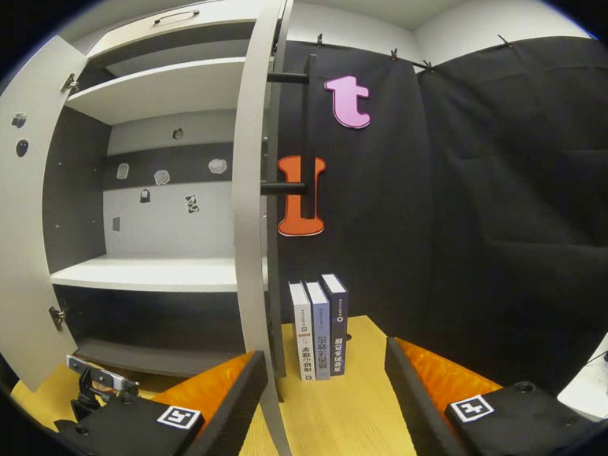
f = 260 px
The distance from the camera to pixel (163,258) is 479 mm.
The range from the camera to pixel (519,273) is 546 mm.
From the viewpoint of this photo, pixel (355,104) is 830 mm away.
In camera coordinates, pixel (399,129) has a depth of 854 mm.
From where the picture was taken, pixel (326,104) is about 813 mm away.
